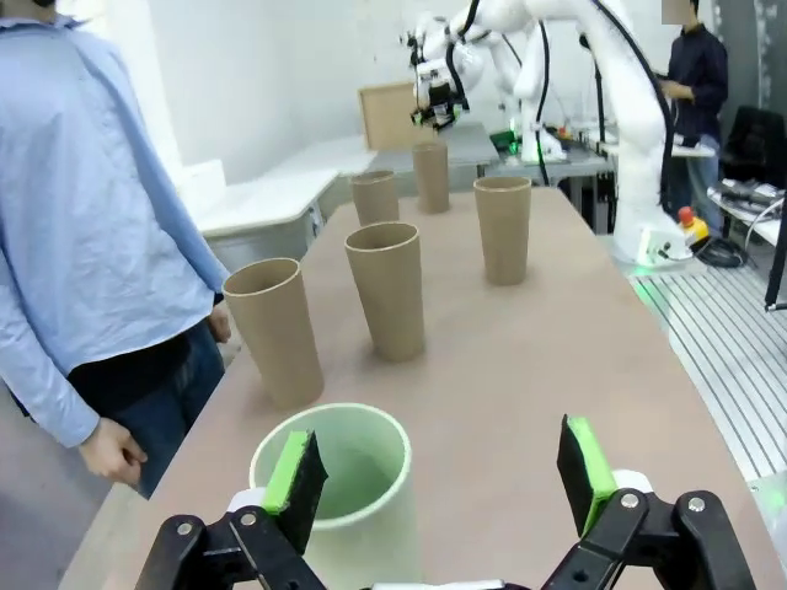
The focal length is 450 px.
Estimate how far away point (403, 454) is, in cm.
22.6
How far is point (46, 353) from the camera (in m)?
0.474
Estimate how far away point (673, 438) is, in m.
0.377
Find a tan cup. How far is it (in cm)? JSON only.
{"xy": [263, 294], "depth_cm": 42.2}
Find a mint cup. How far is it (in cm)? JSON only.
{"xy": [364, 534], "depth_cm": 19.6}
